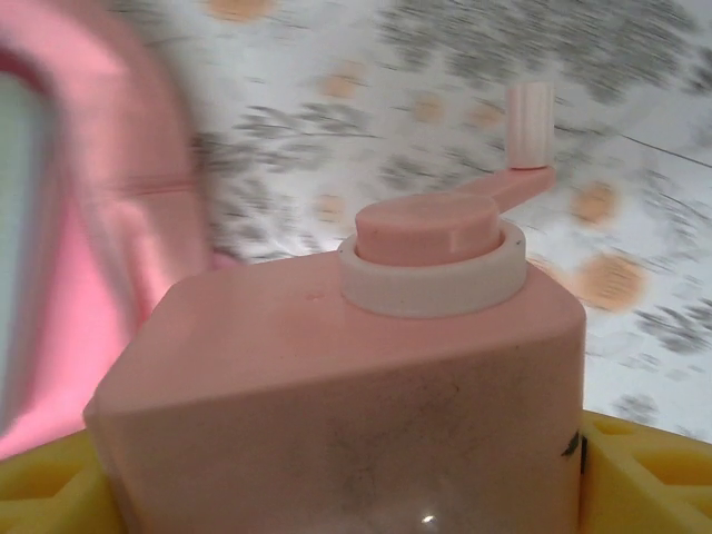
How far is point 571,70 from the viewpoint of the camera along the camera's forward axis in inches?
8.09

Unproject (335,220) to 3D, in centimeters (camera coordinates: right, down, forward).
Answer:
(-1.2, -2.4, 22.4)

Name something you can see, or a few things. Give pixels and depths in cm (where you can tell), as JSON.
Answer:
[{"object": "small crank", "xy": [530, 144]}, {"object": "pink box", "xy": [334, 378], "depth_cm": 6.5}]

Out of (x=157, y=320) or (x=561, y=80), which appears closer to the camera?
(x=157, y=320)

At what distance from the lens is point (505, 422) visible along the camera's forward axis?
70 millimetres

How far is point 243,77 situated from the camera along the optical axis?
22.7 cm

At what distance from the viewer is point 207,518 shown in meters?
0.067

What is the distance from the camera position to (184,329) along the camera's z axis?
0.082 meters

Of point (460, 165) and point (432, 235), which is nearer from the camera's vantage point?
point (432, 235)

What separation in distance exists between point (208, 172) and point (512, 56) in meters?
0.165

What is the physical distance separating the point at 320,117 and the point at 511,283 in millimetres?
171

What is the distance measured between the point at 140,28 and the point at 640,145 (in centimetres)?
26.3

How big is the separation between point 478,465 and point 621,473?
21 millimetres

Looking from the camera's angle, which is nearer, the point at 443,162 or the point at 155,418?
the point at 155,418

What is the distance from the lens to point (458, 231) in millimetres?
78

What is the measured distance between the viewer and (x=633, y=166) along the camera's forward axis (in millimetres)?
204

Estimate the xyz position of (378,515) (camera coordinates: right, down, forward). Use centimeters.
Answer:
(0.3, 4.1, 7.1)

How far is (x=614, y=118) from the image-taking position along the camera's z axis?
204mm
